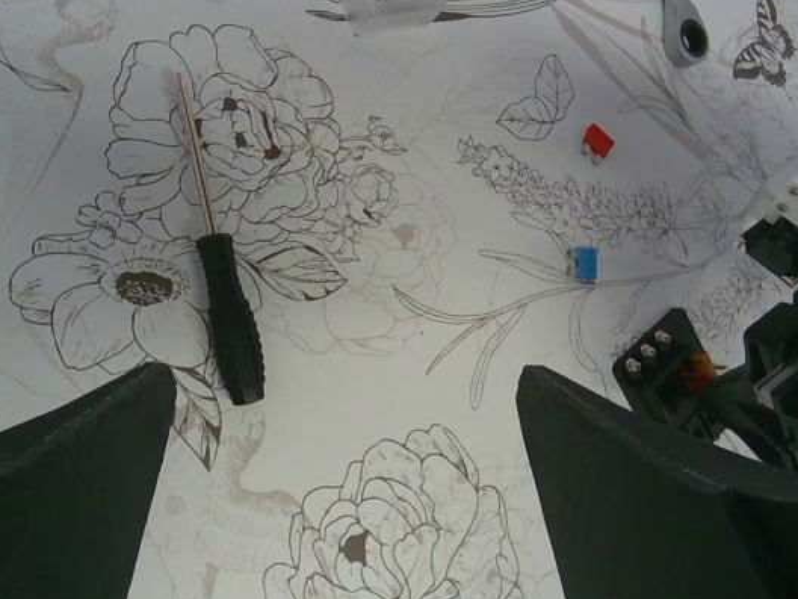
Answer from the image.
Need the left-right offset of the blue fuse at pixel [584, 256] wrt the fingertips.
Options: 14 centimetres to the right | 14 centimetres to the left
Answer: 14 centimetres to the right
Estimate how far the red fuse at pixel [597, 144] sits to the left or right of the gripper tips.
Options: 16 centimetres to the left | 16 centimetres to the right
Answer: 16 centimetres to the right
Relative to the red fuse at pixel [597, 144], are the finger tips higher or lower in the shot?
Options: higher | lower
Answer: lower
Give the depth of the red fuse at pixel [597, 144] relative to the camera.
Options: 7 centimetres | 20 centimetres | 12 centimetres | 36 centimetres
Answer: 36 centimetres
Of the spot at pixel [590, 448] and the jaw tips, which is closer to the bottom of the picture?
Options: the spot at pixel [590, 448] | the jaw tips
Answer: the spot at pixel [590, 448]
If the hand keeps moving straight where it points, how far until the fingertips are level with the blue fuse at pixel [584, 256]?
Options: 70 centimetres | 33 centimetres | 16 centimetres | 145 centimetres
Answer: 16 centimetres
